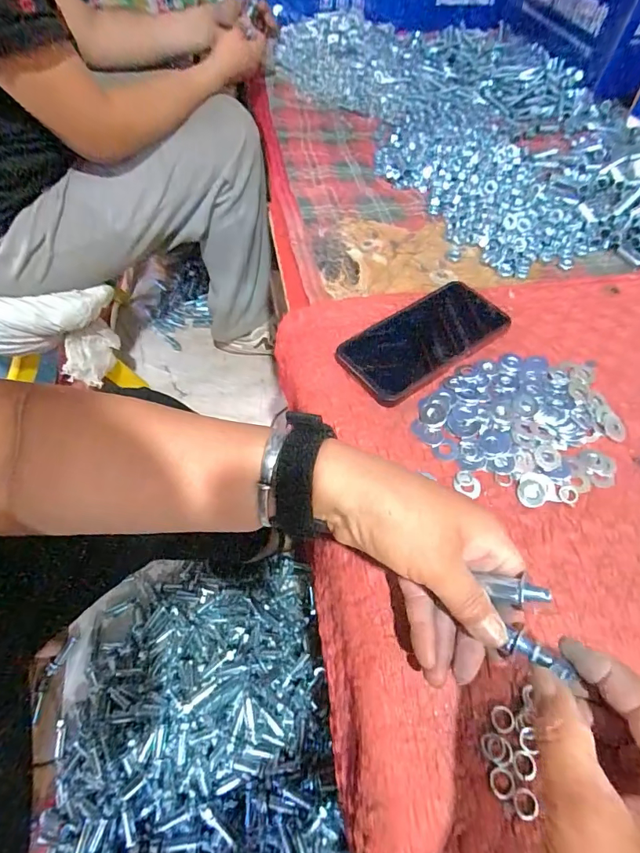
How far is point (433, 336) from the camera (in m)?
0.412
